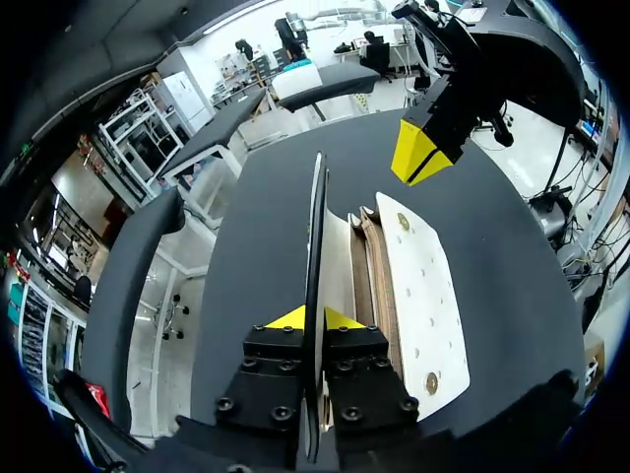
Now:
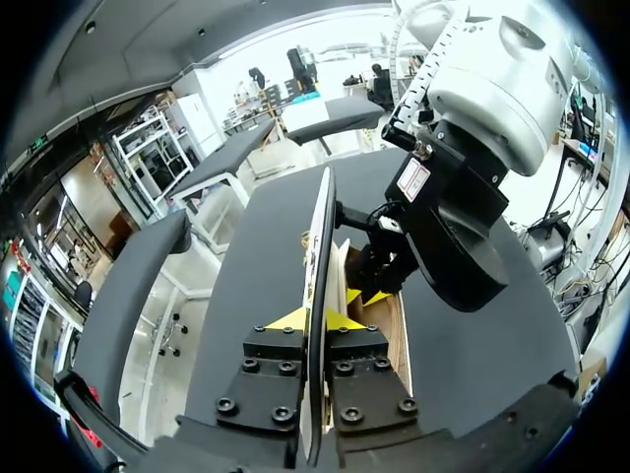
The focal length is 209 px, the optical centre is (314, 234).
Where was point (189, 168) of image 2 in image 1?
[179, 146]
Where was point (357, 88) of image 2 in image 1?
[350, 55]
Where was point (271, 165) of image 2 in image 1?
[263, 135]
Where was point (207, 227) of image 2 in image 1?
[201, 202]
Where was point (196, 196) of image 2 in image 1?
[188, 172]
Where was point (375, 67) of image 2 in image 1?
[368, 34]
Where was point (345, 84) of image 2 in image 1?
[336, 51]
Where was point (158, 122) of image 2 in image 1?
[145, 104]
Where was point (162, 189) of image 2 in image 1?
[154, 170]
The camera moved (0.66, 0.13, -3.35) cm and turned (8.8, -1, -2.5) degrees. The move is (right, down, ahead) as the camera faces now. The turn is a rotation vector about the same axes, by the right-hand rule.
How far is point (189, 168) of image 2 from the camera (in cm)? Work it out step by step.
Same point in image 1: (179, 146)
Lens distortion: too large to triangulate
Estimated depth ≈ 320.6 cm
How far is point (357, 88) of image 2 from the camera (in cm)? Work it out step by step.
Same point in image 1: (350, 55)
Lens distortion: too large to triangulate
Estimated depth ≈ 374.2 cm
